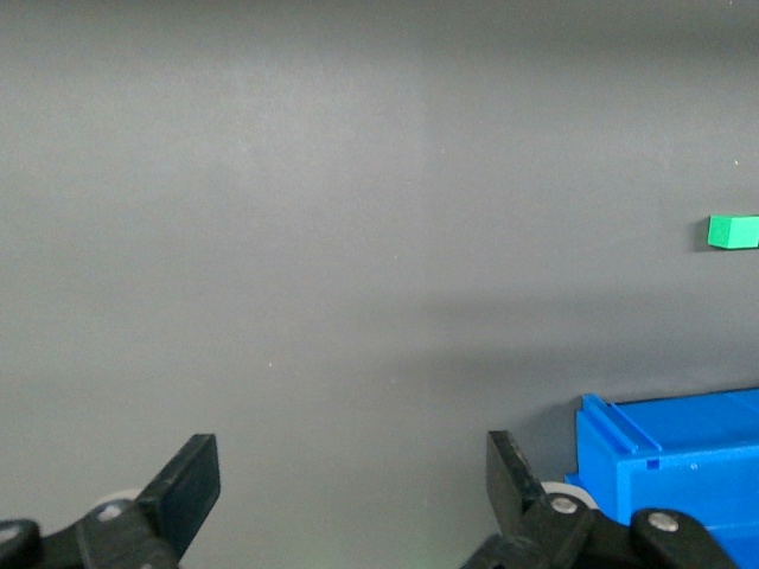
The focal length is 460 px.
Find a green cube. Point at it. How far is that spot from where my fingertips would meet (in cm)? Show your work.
Where the fingertips would meet: at (354, 463), depth ≈ 16.4 cm
Green cube: at (734, 231), depth ≈ 51.6 cm
Ahead = object depth - fingertip depth = 51.6 - 16.4 = 35.2 cm
Right of the fingertips ≈ 40.8 cm
Down from the fingertips ≈ -12.8 cm
Distance = √(ahead² + right² + down²) = √(35.2² + 40.8² + (-12.8)²) = 55.4 cm
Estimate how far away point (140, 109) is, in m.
0.523
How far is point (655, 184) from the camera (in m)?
0.540
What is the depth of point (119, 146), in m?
0.532
